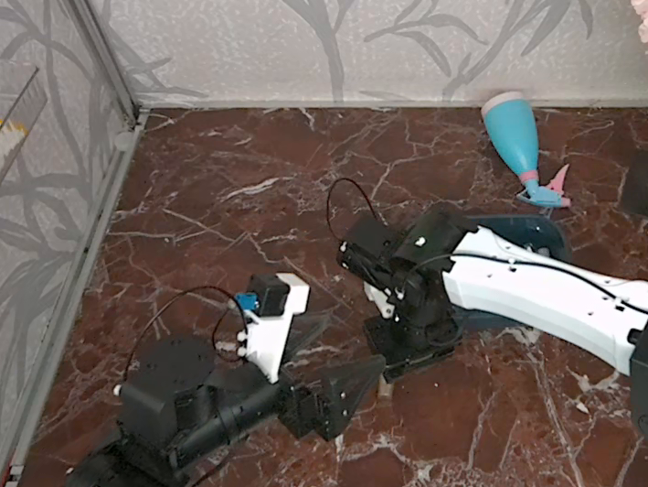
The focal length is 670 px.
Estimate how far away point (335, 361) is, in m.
0.92
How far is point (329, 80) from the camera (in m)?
1.24
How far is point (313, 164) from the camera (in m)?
1.15
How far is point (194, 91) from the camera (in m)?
1.25
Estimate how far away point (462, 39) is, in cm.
117.3
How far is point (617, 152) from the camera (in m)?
1.18
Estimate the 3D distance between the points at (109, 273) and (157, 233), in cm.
9.0
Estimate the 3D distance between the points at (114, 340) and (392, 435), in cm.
41.5
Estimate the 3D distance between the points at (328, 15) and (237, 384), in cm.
69.1
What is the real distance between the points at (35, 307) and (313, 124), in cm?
51.7
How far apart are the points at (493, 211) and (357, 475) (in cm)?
43.8
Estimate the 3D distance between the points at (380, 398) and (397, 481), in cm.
10.3
